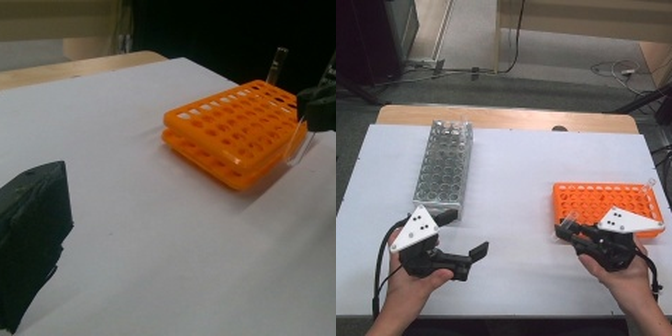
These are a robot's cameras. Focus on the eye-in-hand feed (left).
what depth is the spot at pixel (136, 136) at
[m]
0.396 metres
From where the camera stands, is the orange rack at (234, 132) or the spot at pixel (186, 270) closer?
the spot at pixel (186, 270)
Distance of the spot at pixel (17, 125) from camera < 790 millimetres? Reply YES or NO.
YES
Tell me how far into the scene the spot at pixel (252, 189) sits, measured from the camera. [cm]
35.1 centimetres
